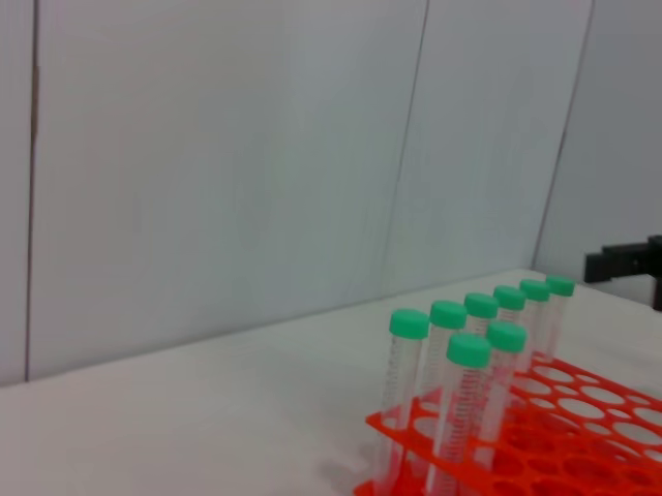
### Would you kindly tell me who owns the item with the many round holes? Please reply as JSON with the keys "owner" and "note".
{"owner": null, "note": "I'm sorry, but the photo can't show who owns it."}

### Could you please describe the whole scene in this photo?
Several clear tubes with green caps stand in a red rack with round holes, on a pale surface. Behind them are plain, light-coloured panels. Part of a dark object shows at the right edge of the photo.

### Estimate, in the real 3D scene, the distance from the tube near column 502, row 372 to the surface at column 40, row 169. In meters, please. Leave out the unit.
0.313

### Camera distance of the surface at column 113, row 287 in meters? Leave out the unit.
0.474

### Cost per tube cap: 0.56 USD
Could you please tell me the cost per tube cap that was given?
The given cost is 0.56 USD per tube cap.

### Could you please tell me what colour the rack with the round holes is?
The rack is red.

### How much farther off is the surface at column 30, row 363 than the tube near column 502, row 372 in meters? Leave out the unit.
0.093

### The surface at column 40, row 169 — depth in meters? Leave out the unit.
0.413

